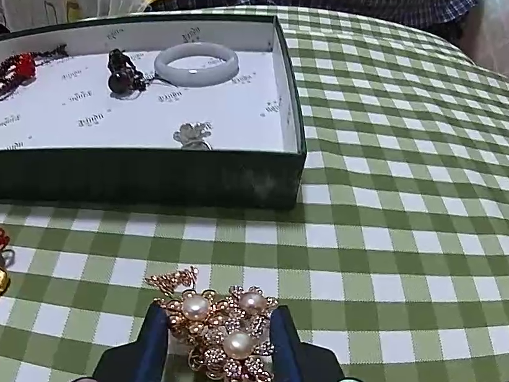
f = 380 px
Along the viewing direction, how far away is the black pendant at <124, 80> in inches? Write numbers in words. ten inches
